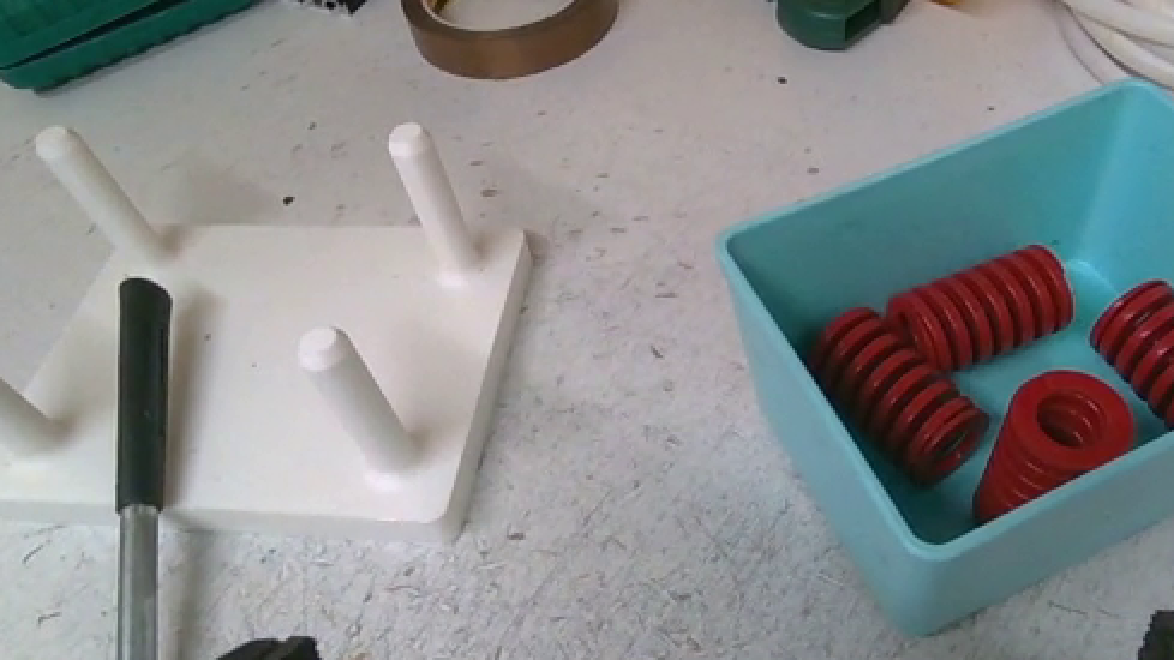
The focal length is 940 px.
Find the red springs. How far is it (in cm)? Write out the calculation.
Position in the image: (985, 308)
Edges: (910, 339), (1064, 281)
Apparent size = sqrt((1064 - 910)**2 + (339 - 281)**2) = 165 px
Physical size ~ 5.2 cm
Depth = focal length * physical size / apparent size = 940 * 5.2 / 165 = 29.6 cm
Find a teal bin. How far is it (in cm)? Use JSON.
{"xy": [906, 570], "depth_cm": 20.5}
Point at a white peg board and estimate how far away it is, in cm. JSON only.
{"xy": [253, 378], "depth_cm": 31.1}
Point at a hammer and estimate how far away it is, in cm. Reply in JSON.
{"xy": [142, 378], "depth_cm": 28.8}
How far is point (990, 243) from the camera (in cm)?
30.1
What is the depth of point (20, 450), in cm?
29.0
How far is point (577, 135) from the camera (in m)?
0.39
